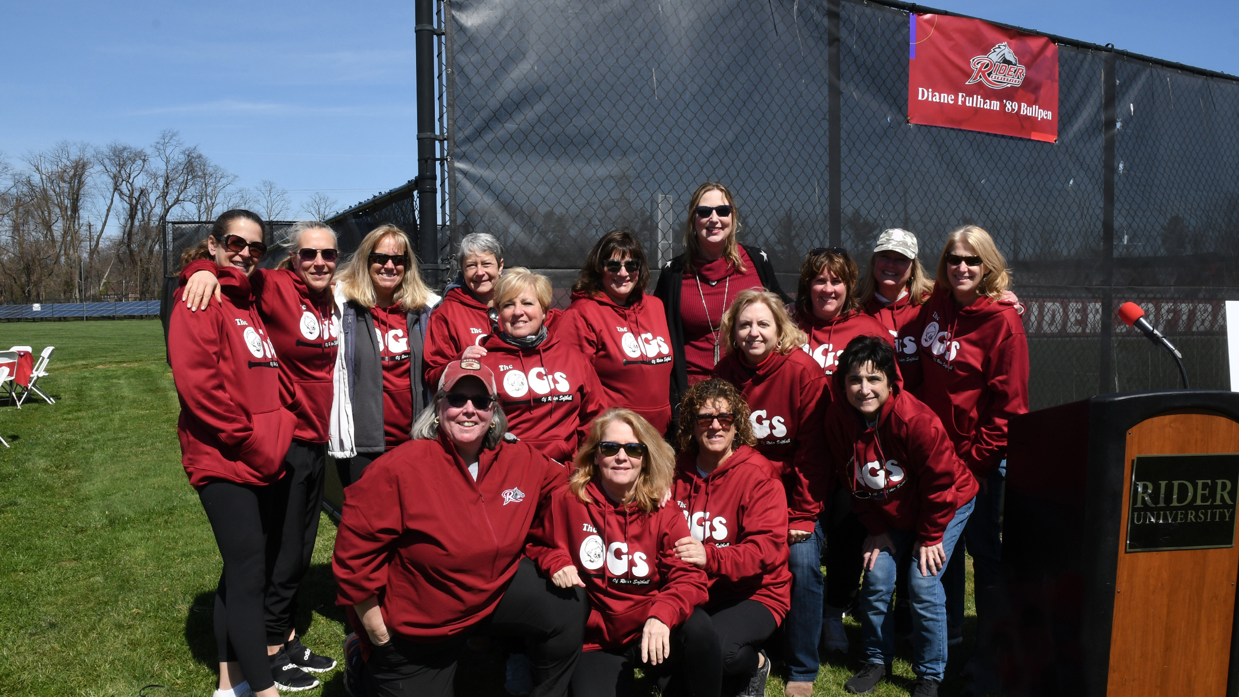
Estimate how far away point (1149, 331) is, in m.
3.44
